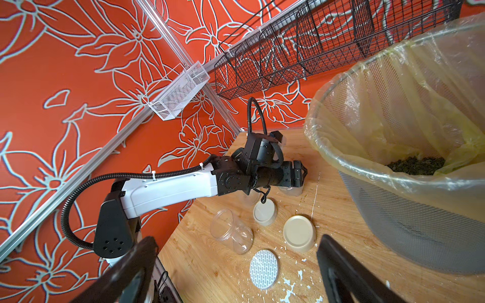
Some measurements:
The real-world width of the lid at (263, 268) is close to 8.0 centimetres.
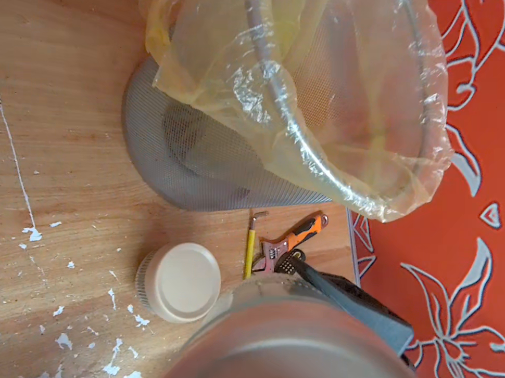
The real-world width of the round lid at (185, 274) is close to 8.3 centimetres.
